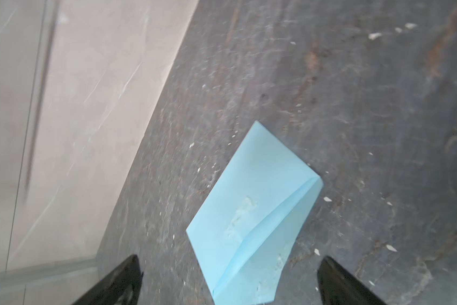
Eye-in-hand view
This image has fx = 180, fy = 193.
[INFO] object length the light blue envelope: 22.2 cm.
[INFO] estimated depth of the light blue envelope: 24.0 cm.
